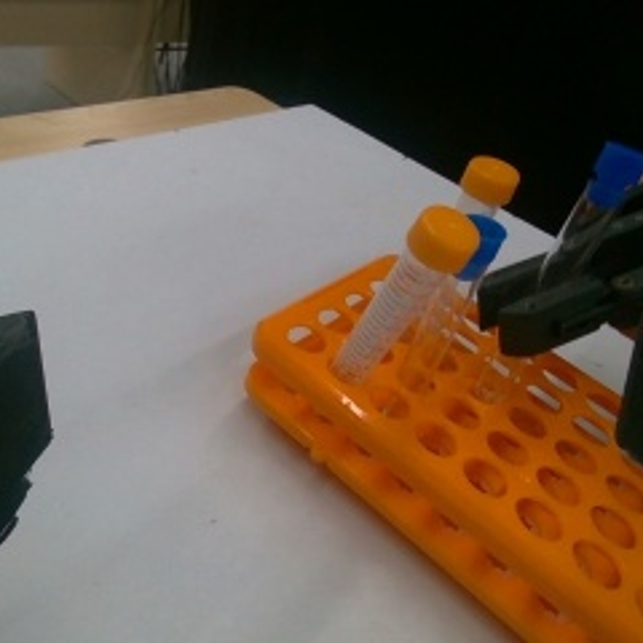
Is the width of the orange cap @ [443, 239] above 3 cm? No.
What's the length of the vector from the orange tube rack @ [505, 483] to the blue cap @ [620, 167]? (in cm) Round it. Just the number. 12
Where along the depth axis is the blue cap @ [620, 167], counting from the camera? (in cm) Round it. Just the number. 20
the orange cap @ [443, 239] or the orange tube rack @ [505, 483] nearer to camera orange cap
